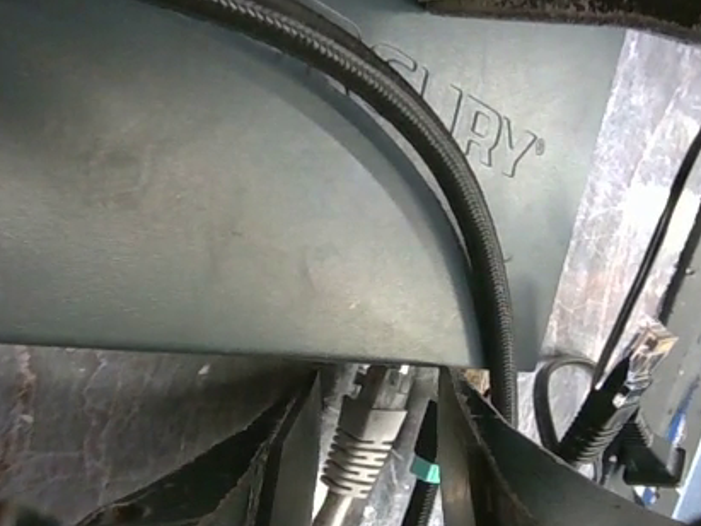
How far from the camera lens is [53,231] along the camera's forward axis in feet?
0.270

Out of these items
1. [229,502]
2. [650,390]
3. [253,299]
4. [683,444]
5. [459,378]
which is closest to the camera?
[229,502]

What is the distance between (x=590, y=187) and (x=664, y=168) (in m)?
0.063

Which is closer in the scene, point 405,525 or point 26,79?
point 26,79

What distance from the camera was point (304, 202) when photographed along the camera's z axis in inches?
4.30

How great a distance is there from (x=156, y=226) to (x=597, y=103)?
0.405 ft

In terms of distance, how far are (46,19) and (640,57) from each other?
0.700ft

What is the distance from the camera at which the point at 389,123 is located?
0.116 m

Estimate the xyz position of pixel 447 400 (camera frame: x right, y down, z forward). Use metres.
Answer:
(0.018, 0.025, 0.122)

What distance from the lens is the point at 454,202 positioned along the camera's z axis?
0.129m

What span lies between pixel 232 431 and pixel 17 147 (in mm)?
80

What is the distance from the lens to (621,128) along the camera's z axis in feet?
0.778

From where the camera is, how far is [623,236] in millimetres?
256

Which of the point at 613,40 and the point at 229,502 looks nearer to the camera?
the point at 229,502

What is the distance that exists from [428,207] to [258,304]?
43 millimetres

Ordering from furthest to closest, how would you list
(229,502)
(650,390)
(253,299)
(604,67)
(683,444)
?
(683,444)
(650,390)
(604,67)
(253,299)
(229,502)

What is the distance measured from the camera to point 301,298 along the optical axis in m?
0.112

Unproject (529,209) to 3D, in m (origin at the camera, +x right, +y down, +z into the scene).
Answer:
(0.042, -0.013, 0.157)

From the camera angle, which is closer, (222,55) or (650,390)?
(222,55)

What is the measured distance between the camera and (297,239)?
4.31 inches

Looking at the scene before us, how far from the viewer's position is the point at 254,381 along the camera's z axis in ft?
0.464

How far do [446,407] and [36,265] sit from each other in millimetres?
72

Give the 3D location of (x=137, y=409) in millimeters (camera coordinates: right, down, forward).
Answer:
(-39, 27, 123)
